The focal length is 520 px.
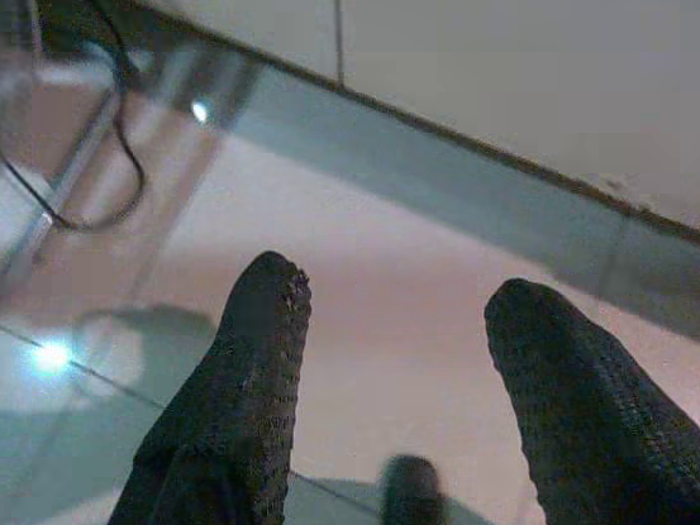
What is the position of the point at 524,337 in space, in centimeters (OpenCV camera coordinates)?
(3.0, 1.3, 8.7)

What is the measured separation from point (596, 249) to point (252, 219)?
47.6 cm

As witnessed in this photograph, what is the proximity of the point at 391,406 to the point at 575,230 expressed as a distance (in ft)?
1.13

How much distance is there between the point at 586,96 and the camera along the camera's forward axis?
17.97 inches

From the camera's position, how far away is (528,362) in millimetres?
85

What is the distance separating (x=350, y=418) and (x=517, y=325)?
575mm

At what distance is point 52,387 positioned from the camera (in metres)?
0.67

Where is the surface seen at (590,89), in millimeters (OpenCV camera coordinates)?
(212, -153, 446)

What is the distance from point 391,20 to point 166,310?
18.07 inches

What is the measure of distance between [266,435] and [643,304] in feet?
2.36

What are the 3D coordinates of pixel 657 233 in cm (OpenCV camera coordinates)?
(42.1, -4.0, 68.5)

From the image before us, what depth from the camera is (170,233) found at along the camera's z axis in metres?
0.72

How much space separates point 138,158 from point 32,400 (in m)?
0.36

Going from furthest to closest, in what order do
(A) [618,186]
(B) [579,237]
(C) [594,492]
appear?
1. (B) [579,237]
2. (A) [618,186]
3. (C) [594,492]

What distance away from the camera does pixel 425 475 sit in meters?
0.61

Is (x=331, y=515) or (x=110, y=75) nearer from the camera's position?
(x=331, y=515)

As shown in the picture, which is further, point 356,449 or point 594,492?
point 356,449

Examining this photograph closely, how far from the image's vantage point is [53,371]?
2.210 ft

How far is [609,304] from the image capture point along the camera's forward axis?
2.182ft

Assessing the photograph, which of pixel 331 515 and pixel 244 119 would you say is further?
pixel 244 119

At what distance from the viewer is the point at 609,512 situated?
62 mm

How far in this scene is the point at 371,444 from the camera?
0.62m

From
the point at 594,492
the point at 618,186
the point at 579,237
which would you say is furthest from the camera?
the point at 579,237
